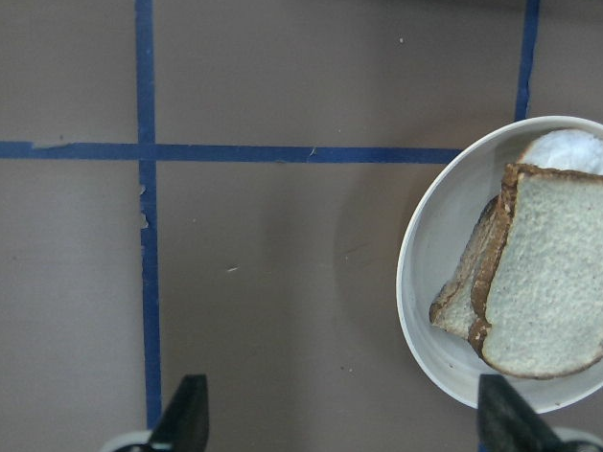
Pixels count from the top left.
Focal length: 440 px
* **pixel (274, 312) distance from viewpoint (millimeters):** 271
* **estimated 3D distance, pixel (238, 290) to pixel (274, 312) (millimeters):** 26
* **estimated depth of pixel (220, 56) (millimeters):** 243
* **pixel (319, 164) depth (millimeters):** 258
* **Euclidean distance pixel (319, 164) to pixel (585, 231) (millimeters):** 152
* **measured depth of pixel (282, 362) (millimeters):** 277
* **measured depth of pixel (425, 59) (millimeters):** 255
